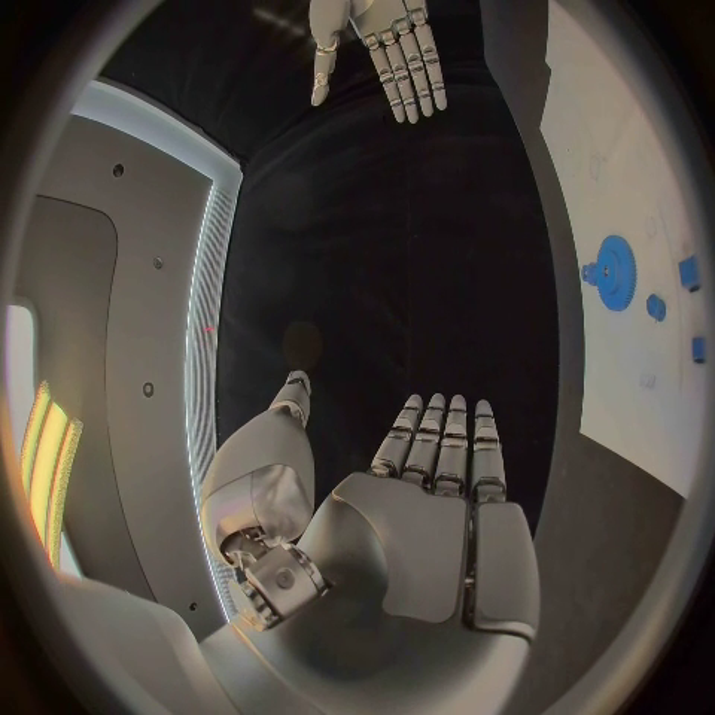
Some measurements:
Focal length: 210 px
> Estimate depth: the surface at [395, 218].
58.9 cm
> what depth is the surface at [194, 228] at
95.5 cm
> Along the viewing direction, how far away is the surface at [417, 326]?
55.4 cm
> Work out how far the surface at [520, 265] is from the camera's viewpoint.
41.4 cm
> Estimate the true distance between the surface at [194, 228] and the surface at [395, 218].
129.5 cm
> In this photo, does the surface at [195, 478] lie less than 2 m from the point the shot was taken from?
yep
